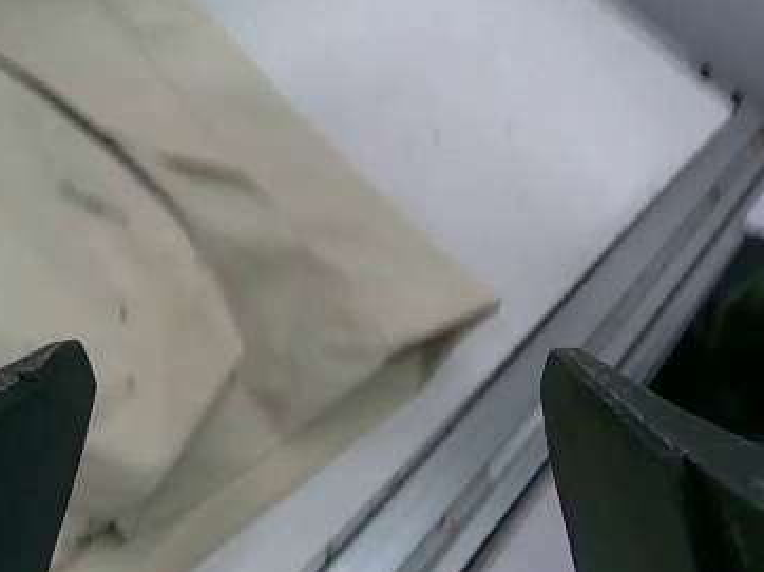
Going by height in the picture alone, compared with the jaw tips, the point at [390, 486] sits lower.
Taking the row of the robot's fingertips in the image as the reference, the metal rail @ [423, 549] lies below it.
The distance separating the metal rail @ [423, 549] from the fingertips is 8in.
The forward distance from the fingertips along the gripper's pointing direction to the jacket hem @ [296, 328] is 4in.
